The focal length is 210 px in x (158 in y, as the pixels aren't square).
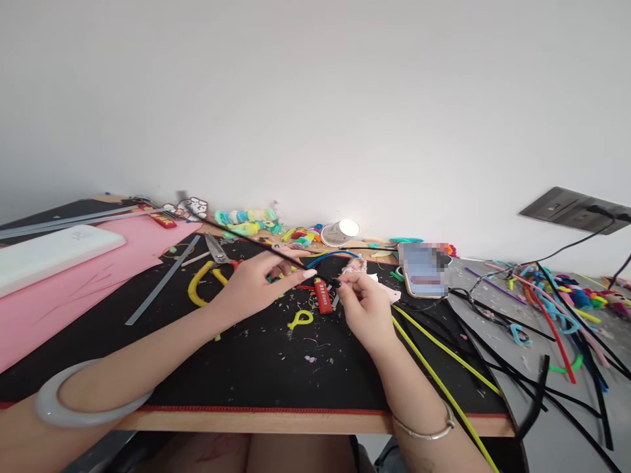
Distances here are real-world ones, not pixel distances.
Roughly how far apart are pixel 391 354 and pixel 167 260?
366mm

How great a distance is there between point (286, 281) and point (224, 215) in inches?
10.96

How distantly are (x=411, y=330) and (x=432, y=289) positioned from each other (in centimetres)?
10.9

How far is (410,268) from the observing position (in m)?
0.40

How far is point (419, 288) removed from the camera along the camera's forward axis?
361mm

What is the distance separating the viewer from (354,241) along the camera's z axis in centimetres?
51.0

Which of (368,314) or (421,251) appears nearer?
(368,314)

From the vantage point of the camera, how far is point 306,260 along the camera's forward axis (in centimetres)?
42.0

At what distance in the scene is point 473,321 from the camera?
1.103ft

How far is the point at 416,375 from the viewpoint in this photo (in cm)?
21.7

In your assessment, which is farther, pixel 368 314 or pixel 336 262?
pixel 336 262

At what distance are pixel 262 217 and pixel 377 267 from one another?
27.9 centimetres

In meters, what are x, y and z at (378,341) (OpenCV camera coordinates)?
(0.071, 0.159, 0.227)

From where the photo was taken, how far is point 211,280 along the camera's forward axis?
0.34 meters

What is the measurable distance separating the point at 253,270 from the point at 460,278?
1.494 ft

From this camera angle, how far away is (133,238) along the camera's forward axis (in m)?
0.39

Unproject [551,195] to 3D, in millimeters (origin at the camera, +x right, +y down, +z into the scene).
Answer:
(463, -109, 344)

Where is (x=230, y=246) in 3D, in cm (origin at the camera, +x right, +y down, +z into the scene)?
(-15.3, 2.5, 41.2)

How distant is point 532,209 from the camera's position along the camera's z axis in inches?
14.82

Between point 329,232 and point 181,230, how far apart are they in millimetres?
273
